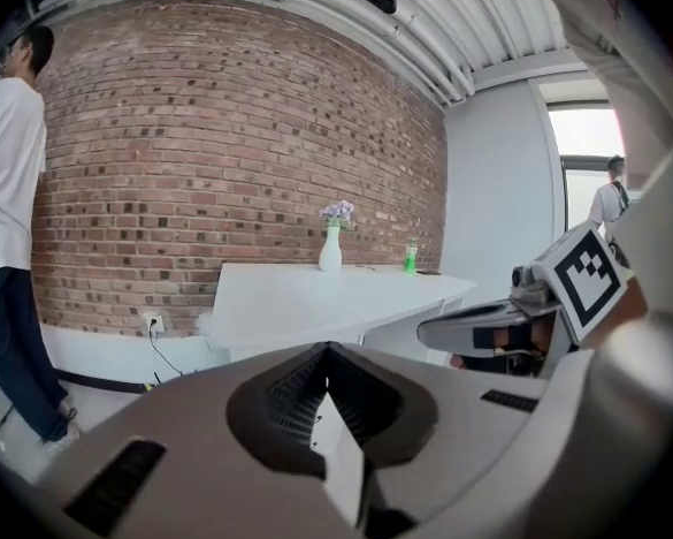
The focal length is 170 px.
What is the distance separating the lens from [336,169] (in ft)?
2.927

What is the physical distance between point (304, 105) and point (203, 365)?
1491 millimetres

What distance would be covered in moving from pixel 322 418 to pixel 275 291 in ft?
1.403

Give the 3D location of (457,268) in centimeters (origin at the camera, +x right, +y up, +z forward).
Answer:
(122.4, -0.9, 158.5)

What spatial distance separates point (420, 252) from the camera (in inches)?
58.41

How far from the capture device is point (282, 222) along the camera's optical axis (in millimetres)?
805

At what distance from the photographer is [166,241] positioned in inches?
21.35

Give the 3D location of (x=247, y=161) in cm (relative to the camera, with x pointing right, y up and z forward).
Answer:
(-40.1, 48.8, 64.9)

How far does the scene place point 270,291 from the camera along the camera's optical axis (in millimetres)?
441

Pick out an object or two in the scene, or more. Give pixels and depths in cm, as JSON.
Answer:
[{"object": "desk", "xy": [315, 300], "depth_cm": 43.1}]

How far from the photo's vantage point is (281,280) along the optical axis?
22.20 inches

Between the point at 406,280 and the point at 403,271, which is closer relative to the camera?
the point at 406,280

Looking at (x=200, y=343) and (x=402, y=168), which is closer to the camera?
(x=200, y=343)

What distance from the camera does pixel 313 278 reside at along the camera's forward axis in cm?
64.2

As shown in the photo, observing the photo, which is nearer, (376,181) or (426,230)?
(376,181)

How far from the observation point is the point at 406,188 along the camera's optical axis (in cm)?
122.8

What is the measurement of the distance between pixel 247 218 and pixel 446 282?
40.04 inches

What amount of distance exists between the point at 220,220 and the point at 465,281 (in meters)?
1.306
